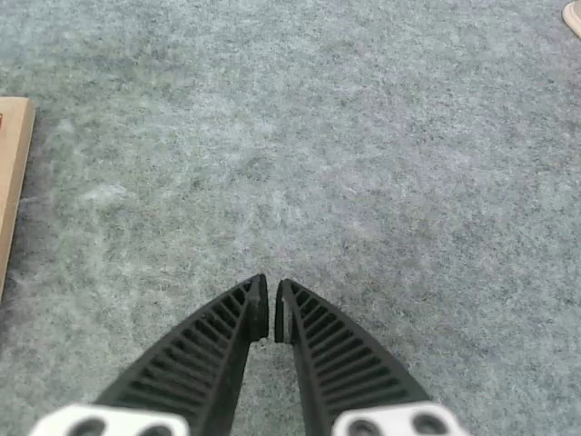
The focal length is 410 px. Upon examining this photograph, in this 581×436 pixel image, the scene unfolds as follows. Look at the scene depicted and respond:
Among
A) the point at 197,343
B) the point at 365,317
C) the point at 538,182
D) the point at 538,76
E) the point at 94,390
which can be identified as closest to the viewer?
the point at 197,343

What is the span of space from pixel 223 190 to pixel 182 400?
0.390 ft

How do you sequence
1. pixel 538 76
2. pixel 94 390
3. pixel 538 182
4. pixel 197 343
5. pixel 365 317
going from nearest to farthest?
pixel 197 343
pixel 94 390
pixel 365 317
pixel 538 182
pixel 538 76

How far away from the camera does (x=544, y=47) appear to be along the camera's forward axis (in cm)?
26.1

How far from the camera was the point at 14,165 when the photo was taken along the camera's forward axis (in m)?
0.17

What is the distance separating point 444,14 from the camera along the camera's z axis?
0.27 metres

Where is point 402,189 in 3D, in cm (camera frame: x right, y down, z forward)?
(5.8, -1.2, 20.5)

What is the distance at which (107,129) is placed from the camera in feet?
0.65

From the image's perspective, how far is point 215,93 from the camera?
0.22 meters

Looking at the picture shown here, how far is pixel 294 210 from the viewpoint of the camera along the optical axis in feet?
0.63

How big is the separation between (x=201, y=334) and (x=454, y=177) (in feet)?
0.53

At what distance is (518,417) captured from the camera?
0.17m

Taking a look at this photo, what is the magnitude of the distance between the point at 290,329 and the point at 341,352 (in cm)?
2.0

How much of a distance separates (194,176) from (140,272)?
0.05 meters

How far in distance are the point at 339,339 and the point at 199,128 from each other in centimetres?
13.8

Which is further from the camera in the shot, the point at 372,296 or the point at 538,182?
the point at 538,182

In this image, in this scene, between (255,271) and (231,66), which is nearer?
(255,271)

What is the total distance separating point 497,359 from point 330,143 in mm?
123

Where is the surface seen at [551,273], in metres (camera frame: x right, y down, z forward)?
(0.125, 0.029, 0.195)

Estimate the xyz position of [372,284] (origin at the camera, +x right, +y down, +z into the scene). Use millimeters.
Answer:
(38, 32, 183)

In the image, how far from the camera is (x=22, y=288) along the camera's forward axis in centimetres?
16.4

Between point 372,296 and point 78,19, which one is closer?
point 372,296

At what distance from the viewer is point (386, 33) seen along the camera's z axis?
25.1cm
